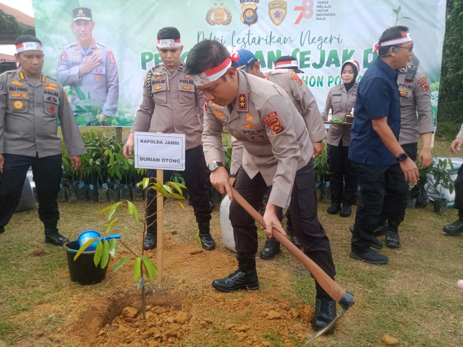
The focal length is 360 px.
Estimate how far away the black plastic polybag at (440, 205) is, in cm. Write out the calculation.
Opposite edges: (440, 198), (440, 214)
Physical size: about 23.8 cm
Size in the image = 214 - 198 = 16 px
Distance = focal length * physical size / size in the image = 360 * 23.8 / 16 = 535.5 cm
